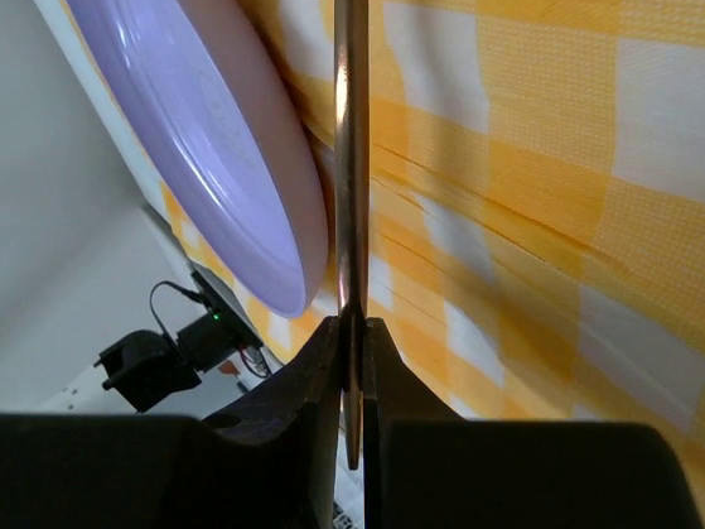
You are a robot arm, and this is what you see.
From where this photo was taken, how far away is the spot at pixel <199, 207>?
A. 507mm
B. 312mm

B

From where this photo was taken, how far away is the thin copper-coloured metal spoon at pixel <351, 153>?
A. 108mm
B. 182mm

A

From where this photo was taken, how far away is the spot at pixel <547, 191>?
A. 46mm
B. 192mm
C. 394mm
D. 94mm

D

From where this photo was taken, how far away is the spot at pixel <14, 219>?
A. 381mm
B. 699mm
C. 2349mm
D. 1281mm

B

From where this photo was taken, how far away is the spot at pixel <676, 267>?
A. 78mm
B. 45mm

A

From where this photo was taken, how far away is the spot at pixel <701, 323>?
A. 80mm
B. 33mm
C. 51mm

A

